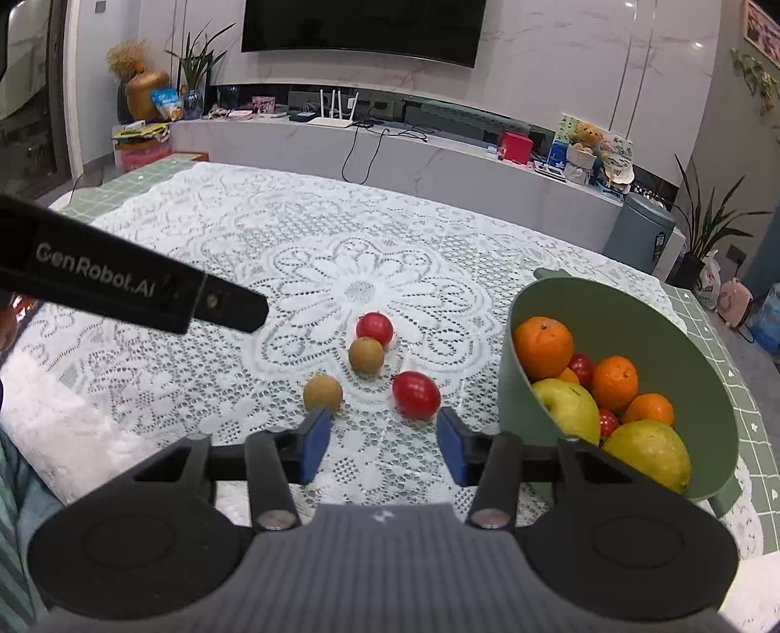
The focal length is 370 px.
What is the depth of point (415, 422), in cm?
24.4
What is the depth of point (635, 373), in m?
0.25
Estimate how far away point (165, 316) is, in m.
0.10
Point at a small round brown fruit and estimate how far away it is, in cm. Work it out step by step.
Position in the image: (323, 390)
Edge pixels: (303, 391), (342, 395)
Span in the image = √((342 - 303)² + (395 - 391)²) = 39 px
Physical span ≈ 2.5 cm
Depth = focal length × physical span / span in the image = 370 × 2.5 / 39 = 23.7 cm
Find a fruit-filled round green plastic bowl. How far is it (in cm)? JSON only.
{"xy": [605, 319], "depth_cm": 27.0}
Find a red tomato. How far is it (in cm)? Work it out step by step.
Position in the image: (415, 394)
Edge pixels: (406, 371), (426, 417)
Span in the image = √((426 - 406)² + (417 - 371)²) = 50 px
Physical span ≈ 3.3 cm
Depth = focal length × physical span / span in the image = 370 × 3.3 / 50 = 24.4 cm
